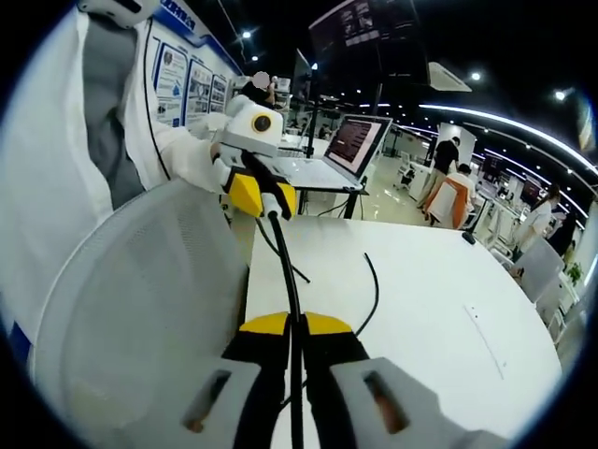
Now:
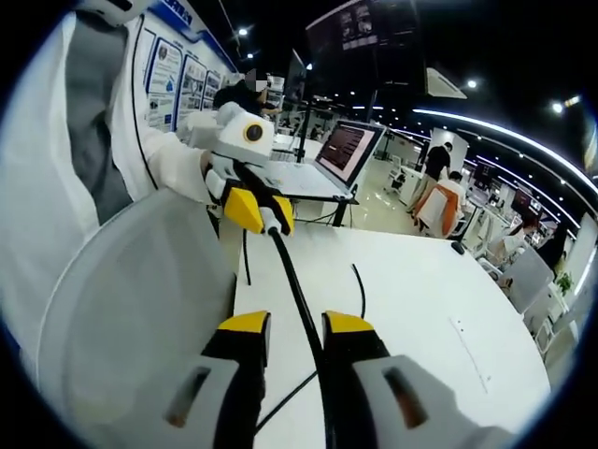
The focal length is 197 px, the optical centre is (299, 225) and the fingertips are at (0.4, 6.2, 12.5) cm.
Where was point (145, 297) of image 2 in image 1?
[156, 285]
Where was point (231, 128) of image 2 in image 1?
[239, 119]
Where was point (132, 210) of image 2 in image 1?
[144, 197]
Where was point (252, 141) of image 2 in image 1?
[260, 132]
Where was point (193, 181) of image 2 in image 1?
[204, 171]
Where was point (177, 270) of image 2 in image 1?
[190, 260]
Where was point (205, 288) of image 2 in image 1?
[218, 281]
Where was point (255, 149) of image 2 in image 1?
[263, 139]
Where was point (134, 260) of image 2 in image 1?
[145, 246]
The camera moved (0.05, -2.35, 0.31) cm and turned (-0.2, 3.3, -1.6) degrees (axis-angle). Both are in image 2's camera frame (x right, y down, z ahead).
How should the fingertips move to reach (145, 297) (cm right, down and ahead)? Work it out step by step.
In image 1: (156, 285)
Lens distortion: too large to triangulate
Depth by eye ≈ 17.8 cm
Right of the camera ≈ -19.3 cm
Down from the camera ≈ 9.1 cm
From the fingertips = (right, down, depth) − fingertips = (-19.3, 9.1, 17.8) − (0.4, 6.2, 12.5) = (-19.7, 2.9, 5.3) cm
Is that point where the fingertips would close? no
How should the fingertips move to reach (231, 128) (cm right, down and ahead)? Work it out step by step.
In image 1: (239, 119)
Lens distortion: too large to triangulate
Depth by eye ≈ 20.0 cm
Right of the camera ≈ -7.9 cm
Down from the camera ≈ -11.2 cm
From the fingertips = (right, down, depth) − fingertips = (-7.9, -11.2, 20.0) − (0.4, 6.2, 12.5) = (-8.3, -17.4, 7.5) cm
Is that point where the fingertips would close? no
